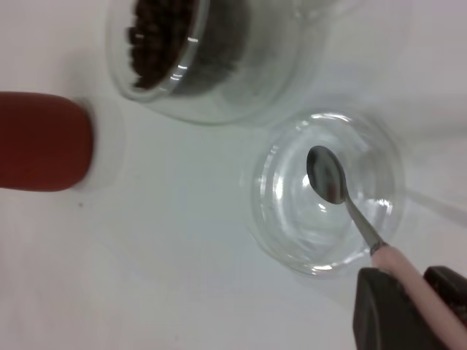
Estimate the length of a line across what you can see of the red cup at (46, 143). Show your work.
True span ≈ 8.8 cm
Endpoints: (46, 95), (46, 190)
Span in the image = 190 − 95 = 95 px
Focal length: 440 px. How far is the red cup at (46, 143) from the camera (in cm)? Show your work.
Distance = focal length × true span ÷ span in the image = 440 × 8.8 ÷ 95 = 40.8 cm
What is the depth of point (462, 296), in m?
0.107
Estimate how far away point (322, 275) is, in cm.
23.6
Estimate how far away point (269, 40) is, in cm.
26.1
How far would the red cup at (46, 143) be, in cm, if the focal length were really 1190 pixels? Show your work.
Distance = focal length × true span ÷ span in the image = 1190 × 8.8 ÷ 95 = 110.2 cm
